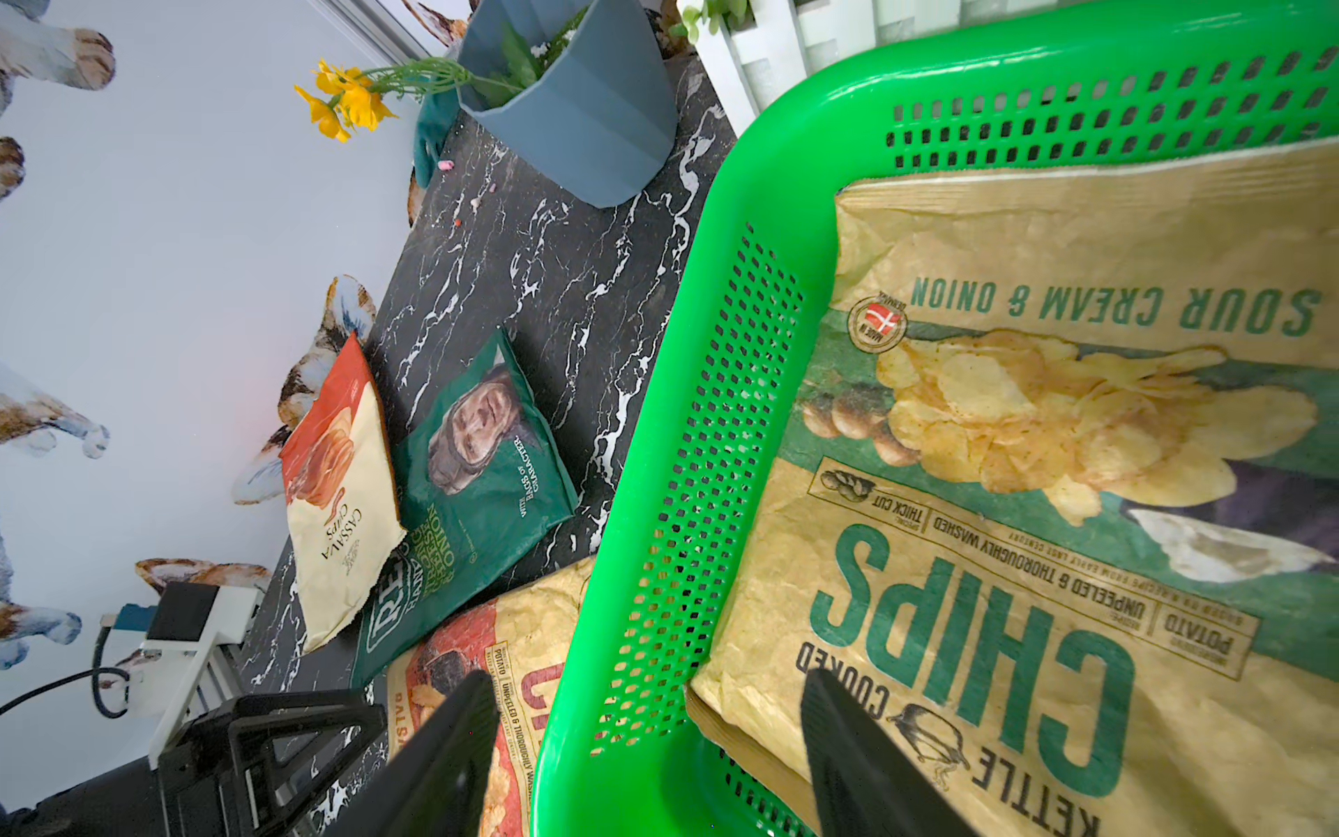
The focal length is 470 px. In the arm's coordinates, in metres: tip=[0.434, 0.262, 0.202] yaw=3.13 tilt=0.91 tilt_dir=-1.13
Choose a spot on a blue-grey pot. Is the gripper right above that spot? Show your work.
Blue-grey pot: at (593, 120)
Where the gripper would land: (808, 637)
Error right in the picture ~ -0.102 m
Error up in the picture ~ 0.302 m
Picture right, in the arm's axes = (cos(yaw), sin(yaw)) = (cos(3.13), sin(3.13)) = (-1.000, 0.012)
Picture up, in the arm's axes = (-sin(yaw), cos(yaw)) = (-0.012, -1.000)
Move = error right * picture right + error up * picture up = -0.102 * (-1.000, 0.012) + 0.302 * (-0.012, -1.000) = (0.098, -0.303) m
Target = tip + move = (0.434, 0.262) + (0.098, -0.303) = (0.532, -0.041) m
Length of the move = sqrt(0.098**2 + (-0.303)**2) = 0.318 m
Lined up (within 0.02 m)? 0.318 >= 0.02, so no
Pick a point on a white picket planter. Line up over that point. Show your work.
White picket planter: at (760, 59)
Where the gripper would land: (808, 637)
Error right in the picture ~ 0.010 m, after correcting for the viewing angle (in raw pixels, the point is left of the landing spot)
Error up in the picture ~ 0.296 m
Picture right, in the arm's axes = (cos(yaw), sin(yaw)) = (cos(3.13), sin(3.13)) = (-1.000, 0.012)
Picture up, in the arm's axes = (-sin(yaw), cos(yaw)) = (-0.012, -1.000)
Move = error right * picture right + error up * picture up = 0.010 * (-1.000, 0.012) + 0.296 * (-0.012, -1.000) = (-0.014, -0.296) m
Target = tip + move = (0.434, 0.262) + (-0.014, -0.296) = (0.420, -0.034) m
Length of the move = sqrt((-0.014)**2 + (-0.296)**2) = 0.296 m
Lined up already (within 0.02 m)? 0.296 >= 0.02, so no
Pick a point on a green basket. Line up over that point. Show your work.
Green basket: at (1113, 82)
Where the gripper would land: (808, 637)
Error right in the picture ~ 0.135 m
Error up in the picture ~ 0.180 m
Picture right, in the arm's axes = (cos(yaw), sin(yaw)) = (cos(3.13), sin(3.13)) = (-1.000, 0.012)
Picture up, in the arm's axes = (-sin(yaw), cos(yaw)) = (-0.012, -1.000)
Move = error right * picture right + error up * picture up = 0.135 * (-1.000, 0.012) + 0.180 * (-0.012, -1.000) = (-0.137, -0.178) m
Target = tip + move = (0.434, 0.262) + (-0.137, -0.178) = (0.297, 0.084) m
Length of the move = sqrt((-0.137)**2 + (-0.178)**2) = 0.225 m
Lined up already (within 0.02 m)? 0.225 >= 0.02, so no
